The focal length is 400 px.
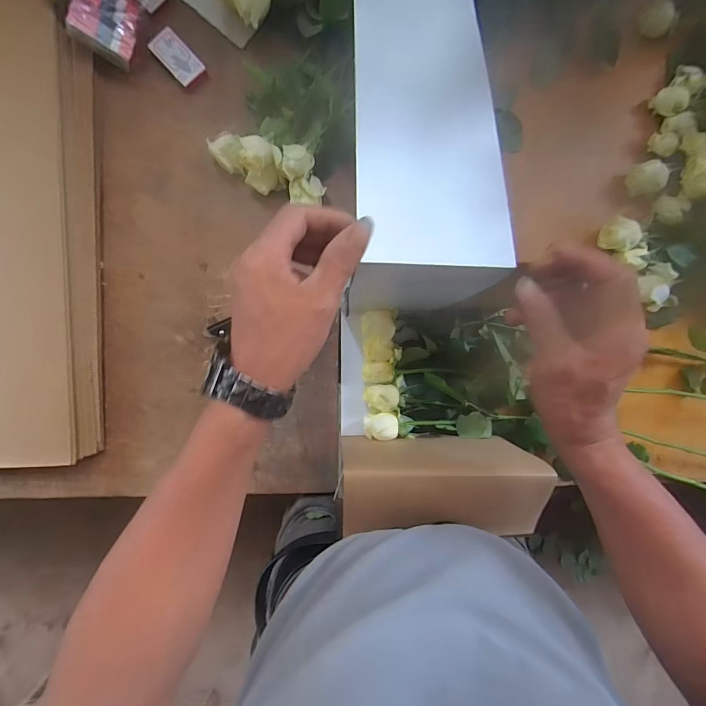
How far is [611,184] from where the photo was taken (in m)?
0.556

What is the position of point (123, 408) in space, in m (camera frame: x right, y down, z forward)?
(-0.317, 0.077, 0.547)

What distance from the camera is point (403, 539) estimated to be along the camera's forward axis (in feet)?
1.171

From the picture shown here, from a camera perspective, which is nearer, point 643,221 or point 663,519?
point 663,519

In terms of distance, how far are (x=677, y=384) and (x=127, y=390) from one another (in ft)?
2.538

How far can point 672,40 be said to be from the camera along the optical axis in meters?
0.532

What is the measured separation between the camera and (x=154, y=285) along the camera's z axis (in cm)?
54.8

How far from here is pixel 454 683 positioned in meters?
0.227

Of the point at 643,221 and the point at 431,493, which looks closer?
the point at 431,493

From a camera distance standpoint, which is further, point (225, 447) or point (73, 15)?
point (73, 15)

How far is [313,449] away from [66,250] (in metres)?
0.409

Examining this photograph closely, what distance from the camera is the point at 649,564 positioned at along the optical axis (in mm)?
299

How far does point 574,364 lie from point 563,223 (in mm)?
411

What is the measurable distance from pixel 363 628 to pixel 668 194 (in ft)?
2.075

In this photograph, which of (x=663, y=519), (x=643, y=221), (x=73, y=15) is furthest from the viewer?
(x=643, y=221)

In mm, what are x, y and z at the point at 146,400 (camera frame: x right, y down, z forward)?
(-291, 68, 558)

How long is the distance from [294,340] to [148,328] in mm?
399

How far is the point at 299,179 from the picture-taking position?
50.5 cm

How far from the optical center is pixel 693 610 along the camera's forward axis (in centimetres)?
28.5

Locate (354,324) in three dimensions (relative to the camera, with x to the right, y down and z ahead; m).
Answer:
(0.002, -0.037, 0.521)

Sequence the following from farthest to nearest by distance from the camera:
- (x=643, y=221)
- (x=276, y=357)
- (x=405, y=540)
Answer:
(x=643, y=221), (x=405, y=540), (x=276, y=357)

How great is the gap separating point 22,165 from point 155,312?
261 mm

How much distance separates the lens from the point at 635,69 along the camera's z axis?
1.762ft
